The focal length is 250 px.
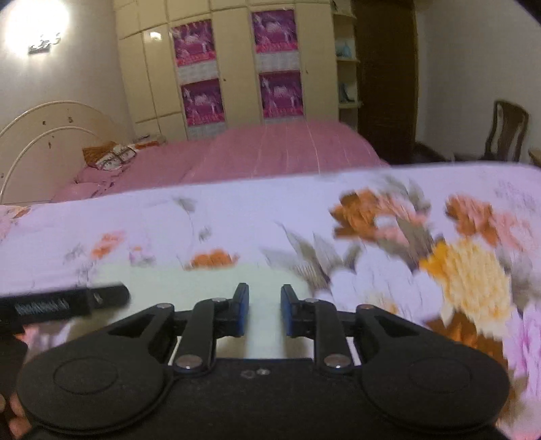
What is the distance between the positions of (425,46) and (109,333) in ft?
11.599

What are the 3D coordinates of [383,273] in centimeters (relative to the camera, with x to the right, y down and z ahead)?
(11.0, 4.0, 21.3)

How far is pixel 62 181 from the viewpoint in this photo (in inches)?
49.33

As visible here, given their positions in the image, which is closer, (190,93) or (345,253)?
(345,253)

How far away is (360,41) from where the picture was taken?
6.715ft

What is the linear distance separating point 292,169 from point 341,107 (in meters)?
1.738

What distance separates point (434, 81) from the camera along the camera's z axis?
2060mm

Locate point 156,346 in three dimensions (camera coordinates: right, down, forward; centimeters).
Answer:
(-3.4, 3.6, 6.7)

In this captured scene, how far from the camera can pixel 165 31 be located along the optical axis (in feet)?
5.478

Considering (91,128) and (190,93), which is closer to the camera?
(91,128)

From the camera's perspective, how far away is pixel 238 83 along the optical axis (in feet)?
6.670

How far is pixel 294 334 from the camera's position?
0.316 feet

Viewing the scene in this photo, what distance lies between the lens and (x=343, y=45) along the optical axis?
6.700ft

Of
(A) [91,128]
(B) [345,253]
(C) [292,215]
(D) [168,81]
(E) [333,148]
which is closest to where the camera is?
(B) [345,253]

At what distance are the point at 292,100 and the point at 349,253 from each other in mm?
2268

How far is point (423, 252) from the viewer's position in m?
0.224

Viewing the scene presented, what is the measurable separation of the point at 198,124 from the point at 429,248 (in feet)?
8.012
